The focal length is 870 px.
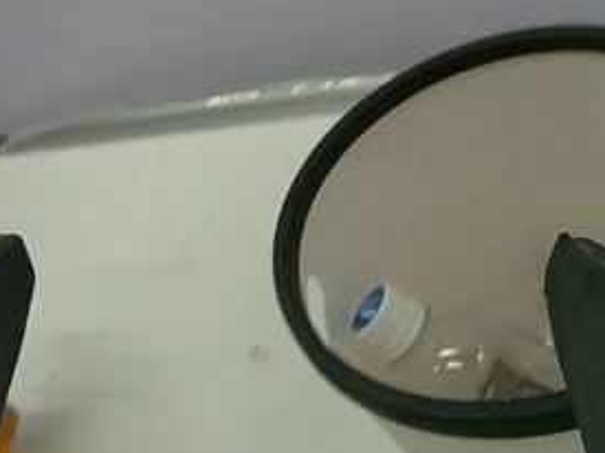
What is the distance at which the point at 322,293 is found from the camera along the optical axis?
37.1cm

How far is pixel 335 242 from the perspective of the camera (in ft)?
1.276

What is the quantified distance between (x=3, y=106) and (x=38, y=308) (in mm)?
313

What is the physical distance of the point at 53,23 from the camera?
870 millimetres

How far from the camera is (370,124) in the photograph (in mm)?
402

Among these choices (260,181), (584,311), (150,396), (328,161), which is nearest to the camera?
(584,311)

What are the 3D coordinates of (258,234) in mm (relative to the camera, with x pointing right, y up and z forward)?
(-38, -5, 745)

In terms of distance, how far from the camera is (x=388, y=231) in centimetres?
40.9

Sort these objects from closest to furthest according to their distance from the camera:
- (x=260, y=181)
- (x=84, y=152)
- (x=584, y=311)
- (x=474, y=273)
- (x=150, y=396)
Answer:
1. (x=584, y=311)
2. (x=474, y=273)
3. (x=150, y=396)
4. (x=260, y=181)
5. (x=84, y=152)

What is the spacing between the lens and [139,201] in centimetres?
84.6

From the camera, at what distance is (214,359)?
0.676 metres

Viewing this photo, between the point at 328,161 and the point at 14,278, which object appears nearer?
the point at 14,278

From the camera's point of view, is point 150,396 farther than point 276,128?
No

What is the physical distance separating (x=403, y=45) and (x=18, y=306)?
0.669 meters

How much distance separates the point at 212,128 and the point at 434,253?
1.617 feet

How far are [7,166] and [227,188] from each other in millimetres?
336

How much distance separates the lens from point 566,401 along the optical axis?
0.886 feet

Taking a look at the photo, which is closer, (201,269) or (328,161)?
(328,161)

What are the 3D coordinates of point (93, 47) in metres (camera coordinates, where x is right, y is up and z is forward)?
(-0.217, 0.187, 0.883)

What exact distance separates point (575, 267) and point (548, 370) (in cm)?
27.5

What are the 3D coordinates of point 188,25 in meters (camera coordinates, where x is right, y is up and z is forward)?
(-0.111, 0.196, 0.826)

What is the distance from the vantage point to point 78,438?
2.236 ft

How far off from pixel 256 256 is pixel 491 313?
13.33 inches
